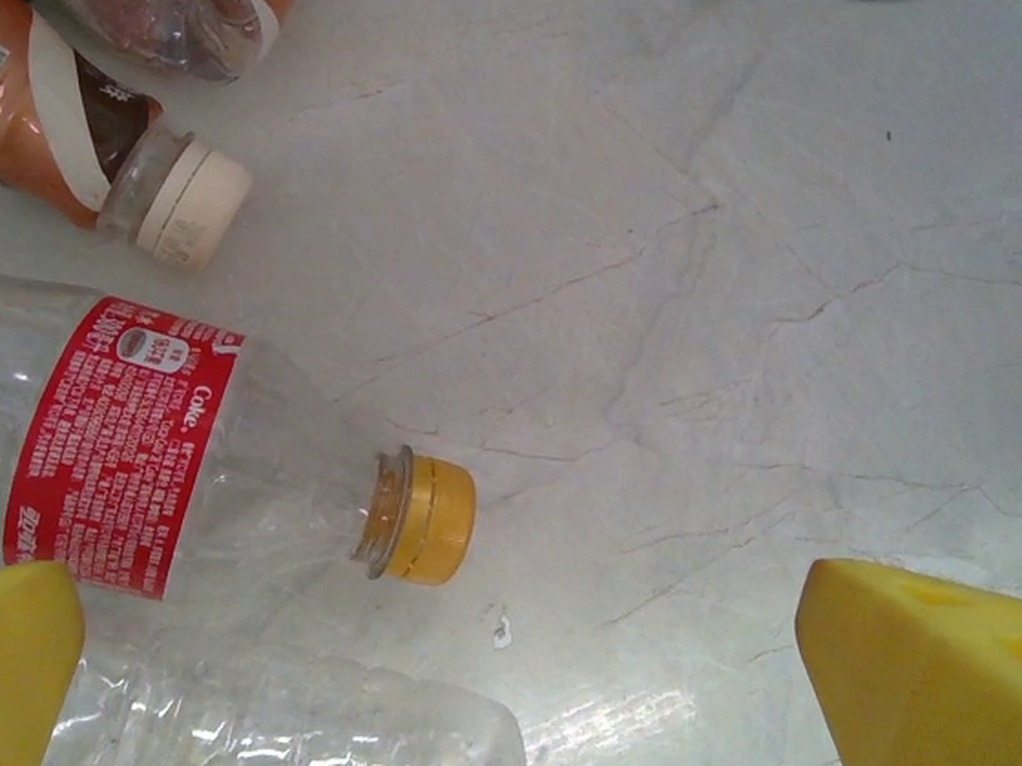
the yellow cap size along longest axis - 3cm
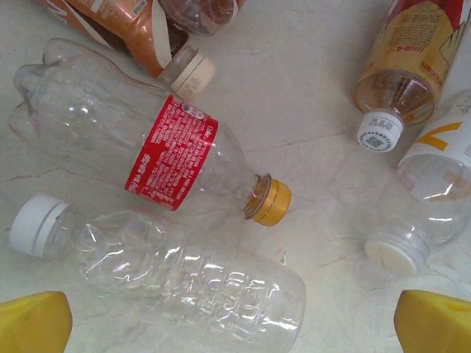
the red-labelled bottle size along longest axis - 16cm
